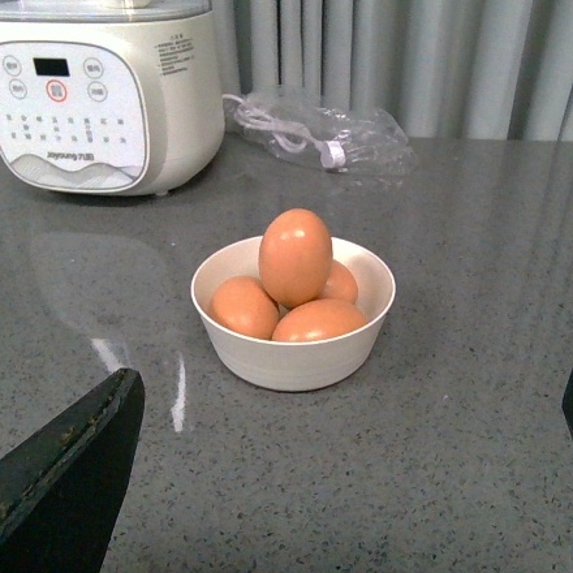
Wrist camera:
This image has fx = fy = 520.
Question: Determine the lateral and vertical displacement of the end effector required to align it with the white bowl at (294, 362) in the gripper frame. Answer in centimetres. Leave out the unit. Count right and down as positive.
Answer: [-1.2, 10.7]

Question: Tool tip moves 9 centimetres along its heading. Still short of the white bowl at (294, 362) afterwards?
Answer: Yes.

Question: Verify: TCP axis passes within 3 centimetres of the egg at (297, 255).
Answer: No.

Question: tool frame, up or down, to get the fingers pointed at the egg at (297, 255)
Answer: down

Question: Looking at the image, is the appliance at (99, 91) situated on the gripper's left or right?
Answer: left

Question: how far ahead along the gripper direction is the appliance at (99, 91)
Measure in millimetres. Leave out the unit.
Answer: 377

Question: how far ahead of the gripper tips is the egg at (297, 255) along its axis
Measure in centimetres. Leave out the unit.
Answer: 17.3

